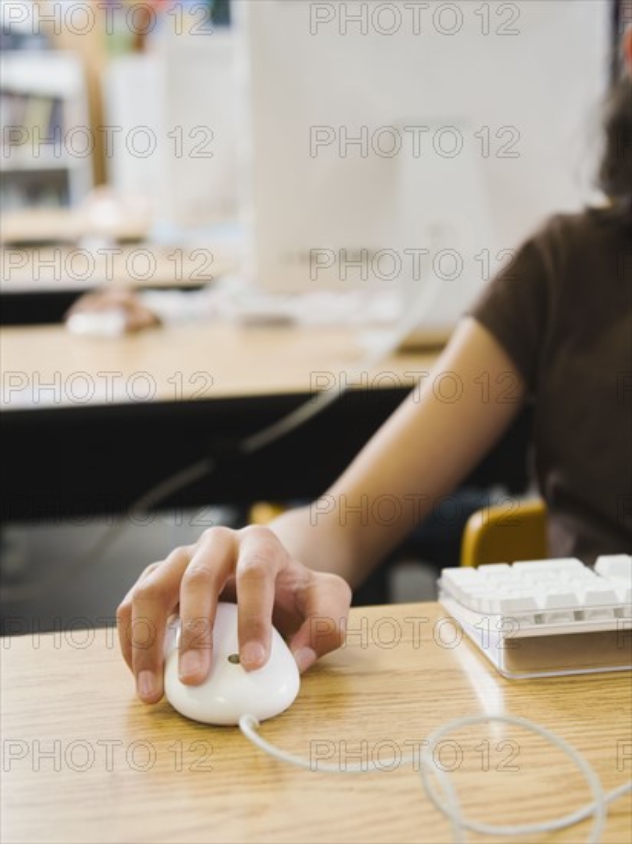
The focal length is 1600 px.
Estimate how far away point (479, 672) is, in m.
0.78
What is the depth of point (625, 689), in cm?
76.1
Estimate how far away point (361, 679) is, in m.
0.77
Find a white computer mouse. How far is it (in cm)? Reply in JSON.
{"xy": [232, 677], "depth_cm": 73.6}
